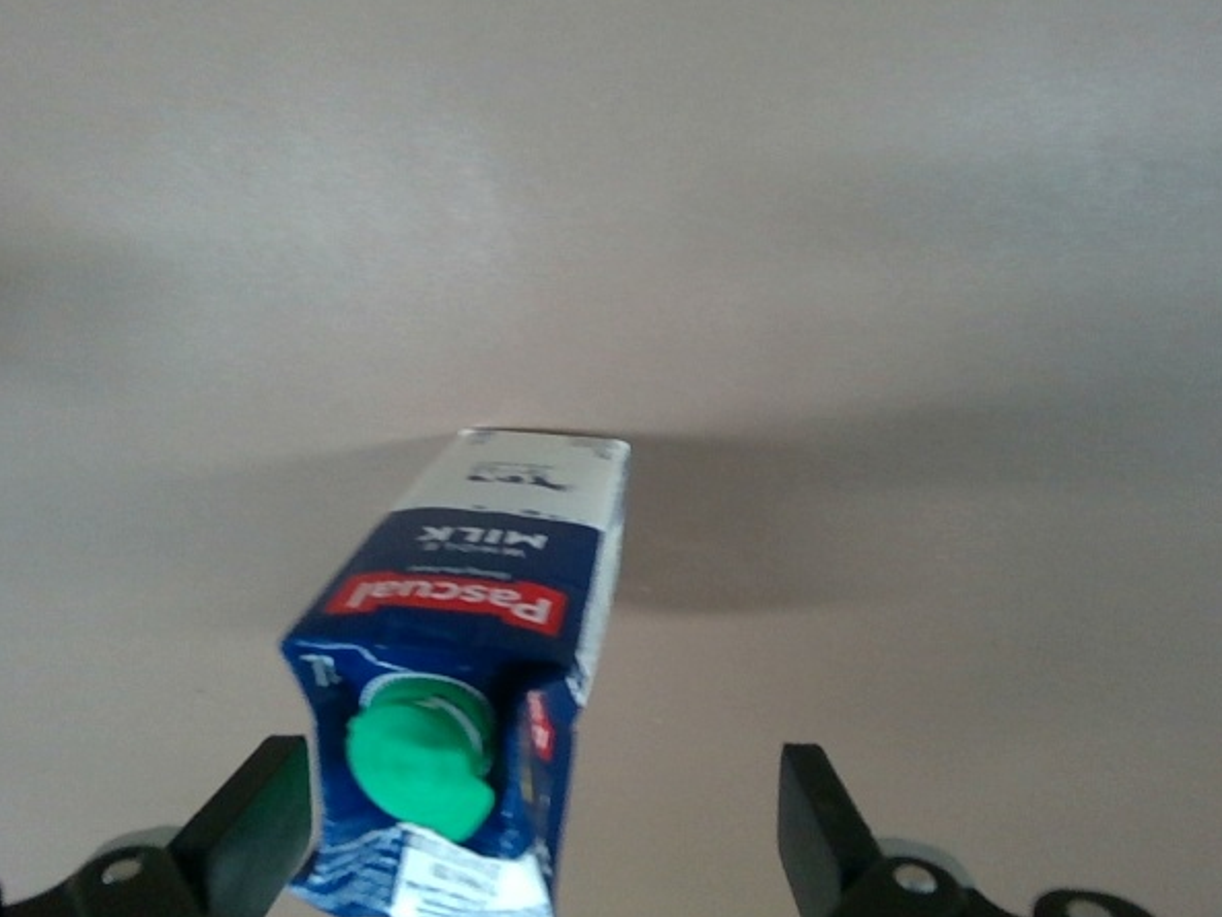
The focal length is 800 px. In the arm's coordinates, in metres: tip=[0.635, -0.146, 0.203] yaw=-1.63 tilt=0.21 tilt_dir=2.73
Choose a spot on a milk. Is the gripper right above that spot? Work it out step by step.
Milk: pixel (472, 672)
Spot straight below the gripper: (557, 731)
Offset right in the picture: about -0.018 m
Offset up in the picture: about 0.016 m
Picture right, in the arm's axes = (cos(yaw), sin(yaw)) = (cos(-1.63), sin(-1.63)) = (-0.059, -0.998)
Picture up, in the arm's axes = (-sin(yaw), cos(yaw)) = (0.998, -0.059)
Move = offset right * picture right + offset up * picture up = -0.018 * (-0.059, -0.998) + 0.016 * (0.998, -0.059) = (0.017, 0.017) m
New position = tip + move = (0.635, -0.146) + (0.017, 0.017) = (0.652, -0.129) m
Length of the move = sqrt(0.017^2 + 0.017^2) = 0.024 m
Lined up (within 0.02 m)? 0.024 >= 0.02, so no
